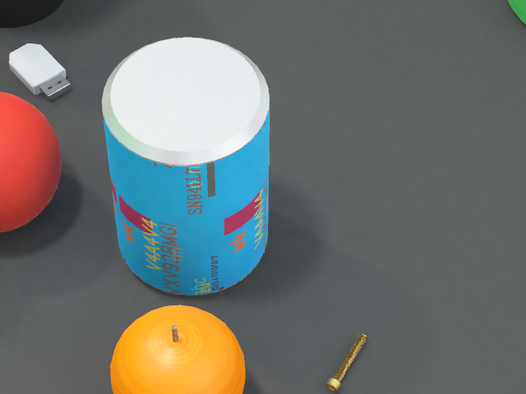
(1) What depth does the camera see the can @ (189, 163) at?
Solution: Approx. 66 cm
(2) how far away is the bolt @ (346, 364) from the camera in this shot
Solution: Approx. 72 cm
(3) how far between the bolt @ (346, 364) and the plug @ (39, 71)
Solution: Approx. 24 cm
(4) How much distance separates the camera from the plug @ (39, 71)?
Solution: Approx. 82 cm
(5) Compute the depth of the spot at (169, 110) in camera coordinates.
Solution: Approx. 67 cm
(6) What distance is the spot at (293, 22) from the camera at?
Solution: Approx. 86 cm
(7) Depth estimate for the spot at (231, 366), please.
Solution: Approx. 67 cm
